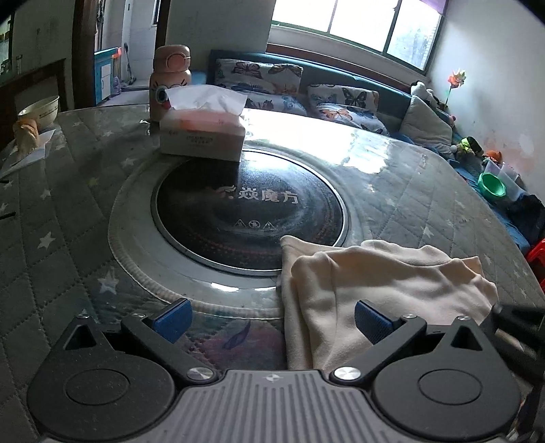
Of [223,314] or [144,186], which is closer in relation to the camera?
[223,314]

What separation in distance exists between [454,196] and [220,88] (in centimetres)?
50.6

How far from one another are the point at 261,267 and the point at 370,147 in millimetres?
428

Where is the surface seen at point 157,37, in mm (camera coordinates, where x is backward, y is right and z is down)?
(-1264, -875, -1501)

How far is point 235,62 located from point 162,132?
1531 mm

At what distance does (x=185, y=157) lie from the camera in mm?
330

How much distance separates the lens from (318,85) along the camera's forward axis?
5.278ft

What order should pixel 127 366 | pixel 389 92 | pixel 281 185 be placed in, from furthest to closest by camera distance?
pixel 389 92 > pixel 281 185 > pixel 127 366

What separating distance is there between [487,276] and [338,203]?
265mm

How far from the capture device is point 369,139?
54.9 centimetres

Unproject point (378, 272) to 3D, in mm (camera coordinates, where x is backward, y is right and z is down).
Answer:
(-213, 92, 29)

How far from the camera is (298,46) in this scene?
1926 mm

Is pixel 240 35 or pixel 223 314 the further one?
pixel 240 35

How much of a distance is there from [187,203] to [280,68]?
1.662 meters

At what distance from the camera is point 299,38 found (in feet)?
6.155

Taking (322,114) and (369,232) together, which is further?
(322,114)

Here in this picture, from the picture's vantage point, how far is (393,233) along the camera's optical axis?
299mm

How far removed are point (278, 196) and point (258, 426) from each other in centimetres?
28.1

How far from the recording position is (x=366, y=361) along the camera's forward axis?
0.068 meters

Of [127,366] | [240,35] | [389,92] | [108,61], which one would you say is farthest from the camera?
[108,61]

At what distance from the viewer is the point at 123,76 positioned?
103.89 inches

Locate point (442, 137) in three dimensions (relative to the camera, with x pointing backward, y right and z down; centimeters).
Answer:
(-181.1, 153.9, -94.8)

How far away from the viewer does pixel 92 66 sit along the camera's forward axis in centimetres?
138.5
